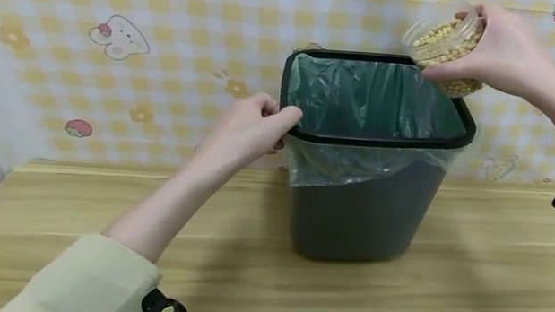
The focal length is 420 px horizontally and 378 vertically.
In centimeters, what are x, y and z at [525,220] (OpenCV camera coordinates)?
(41.3, 12.3, 64.3)

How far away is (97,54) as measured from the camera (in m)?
0.626

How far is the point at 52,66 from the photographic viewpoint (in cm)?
64.8

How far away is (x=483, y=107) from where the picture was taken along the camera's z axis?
61.5 cm

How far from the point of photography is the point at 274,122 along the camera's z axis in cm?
40.9

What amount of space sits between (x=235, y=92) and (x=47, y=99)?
269 millimetres

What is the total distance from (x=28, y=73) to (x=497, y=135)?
72.0 centimetres

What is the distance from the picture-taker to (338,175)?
0.439 metres

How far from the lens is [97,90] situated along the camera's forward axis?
2.204 ft

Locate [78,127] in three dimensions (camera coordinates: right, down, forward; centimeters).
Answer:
(-30.2, -5.0, 72.4)

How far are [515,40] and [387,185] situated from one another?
244 millimetres

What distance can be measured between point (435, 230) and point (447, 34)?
14.14 inches

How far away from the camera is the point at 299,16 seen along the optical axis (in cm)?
55.5

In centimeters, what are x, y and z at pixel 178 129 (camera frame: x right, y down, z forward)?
(-15.6, -4.9, 71.8)

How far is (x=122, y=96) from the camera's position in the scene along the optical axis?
67.7cm

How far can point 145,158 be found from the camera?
768 mm

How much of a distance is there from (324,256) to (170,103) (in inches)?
13.69

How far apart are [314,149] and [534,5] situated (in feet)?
1.271
